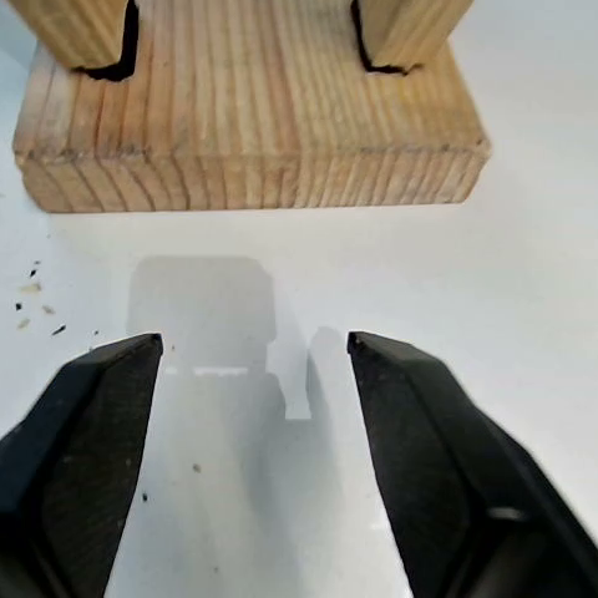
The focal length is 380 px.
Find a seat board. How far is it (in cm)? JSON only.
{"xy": [252, 117], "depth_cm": 13.2}
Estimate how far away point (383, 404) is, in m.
0.08
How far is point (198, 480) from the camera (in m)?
0.11
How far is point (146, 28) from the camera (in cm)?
14.6
